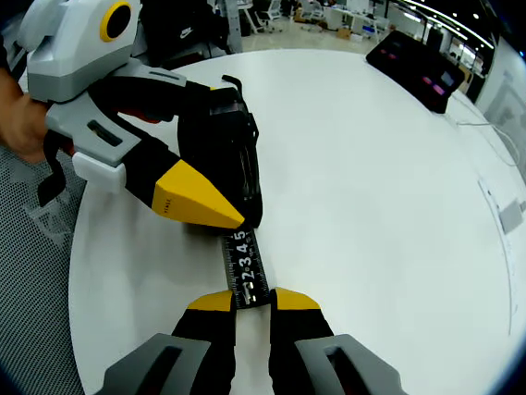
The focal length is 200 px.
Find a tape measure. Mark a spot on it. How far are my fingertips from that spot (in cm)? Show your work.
Where the fingertips would meet: pixel (258, 282), depth: about 12.5 cm
Tape measure: pixel (246, 277), depth: about 11.1 cm
Forward = object depth - fingertip depth = 11.1 - 12.5 = -1.4 cm
Right of the fingertips: about -0.8 cm
Down from the fingertips: about -1.1 cm
Total distance = sqrt(forward^2 + right^2 + down^2) = sqrt((-1.4)^2 + (-0.8)^2 + (-1.1)^2) = 2.0 cm
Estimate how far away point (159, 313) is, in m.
0.123
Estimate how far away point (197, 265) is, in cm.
14.4
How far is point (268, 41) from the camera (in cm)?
237.0
